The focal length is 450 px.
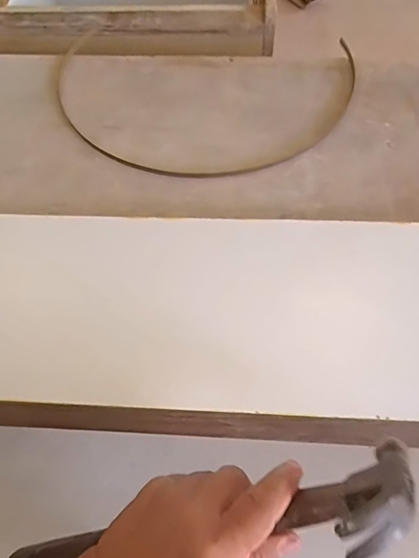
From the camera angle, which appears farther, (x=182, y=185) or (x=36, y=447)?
(x=36, y=447)

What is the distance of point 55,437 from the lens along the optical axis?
1.375m

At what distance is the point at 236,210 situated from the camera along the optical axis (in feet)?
1.716

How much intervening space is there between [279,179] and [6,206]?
1.097ft

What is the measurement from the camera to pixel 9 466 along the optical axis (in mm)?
1348

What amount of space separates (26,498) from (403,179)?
1.352 meters

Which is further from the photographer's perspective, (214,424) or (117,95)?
(117,95)

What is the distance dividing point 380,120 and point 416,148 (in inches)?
2.43

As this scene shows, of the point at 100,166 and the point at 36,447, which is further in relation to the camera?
the point at 36,447

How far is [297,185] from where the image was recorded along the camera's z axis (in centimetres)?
53.0

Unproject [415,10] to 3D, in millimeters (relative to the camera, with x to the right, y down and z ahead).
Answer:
(507, -660, 1093)

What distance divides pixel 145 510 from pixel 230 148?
0.431m

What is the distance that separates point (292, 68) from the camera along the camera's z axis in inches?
26.09

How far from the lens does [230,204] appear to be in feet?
1.727

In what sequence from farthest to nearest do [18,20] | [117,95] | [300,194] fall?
[18,20]
[117,95]
[300,194]

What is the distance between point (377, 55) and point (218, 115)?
0.767 m

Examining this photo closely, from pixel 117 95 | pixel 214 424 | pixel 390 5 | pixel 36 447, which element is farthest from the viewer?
pixel 36 447

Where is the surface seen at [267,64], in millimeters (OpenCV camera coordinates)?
(87, -324, 671)

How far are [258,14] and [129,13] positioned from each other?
226 millimetres

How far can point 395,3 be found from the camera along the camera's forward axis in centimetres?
109.8

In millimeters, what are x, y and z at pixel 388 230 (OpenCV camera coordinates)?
(193, -52, 481)

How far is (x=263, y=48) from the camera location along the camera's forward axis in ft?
2.587

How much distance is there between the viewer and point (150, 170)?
562 mm
